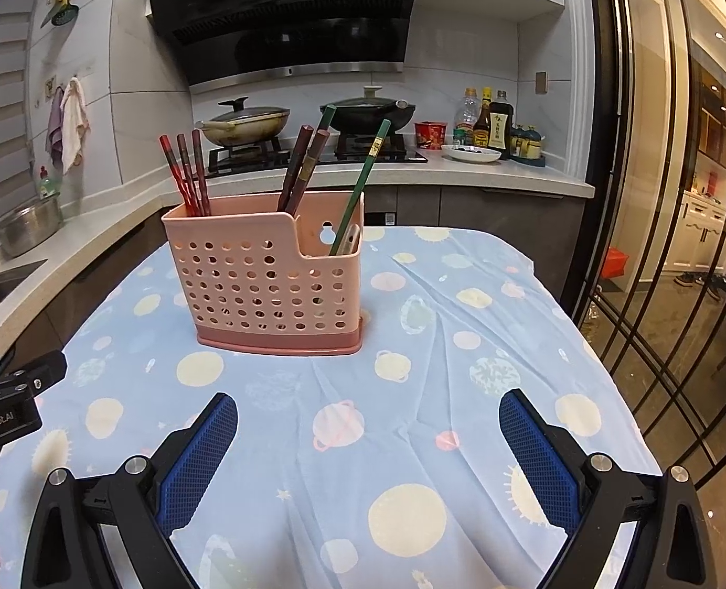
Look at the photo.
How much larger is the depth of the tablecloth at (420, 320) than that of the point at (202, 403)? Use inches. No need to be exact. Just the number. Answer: 4
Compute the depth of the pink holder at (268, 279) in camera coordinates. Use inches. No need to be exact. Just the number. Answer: 11
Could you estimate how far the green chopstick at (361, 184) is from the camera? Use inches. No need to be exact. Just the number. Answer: 11
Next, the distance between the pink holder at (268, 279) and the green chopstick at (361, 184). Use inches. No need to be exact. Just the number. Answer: 5
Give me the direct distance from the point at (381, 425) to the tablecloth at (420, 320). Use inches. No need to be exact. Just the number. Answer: 6
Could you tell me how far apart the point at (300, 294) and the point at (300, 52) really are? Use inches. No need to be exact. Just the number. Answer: 47
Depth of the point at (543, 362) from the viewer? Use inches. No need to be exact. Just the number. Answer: 12
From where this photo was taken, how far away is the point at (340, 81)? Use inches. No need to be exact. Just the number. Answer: 45
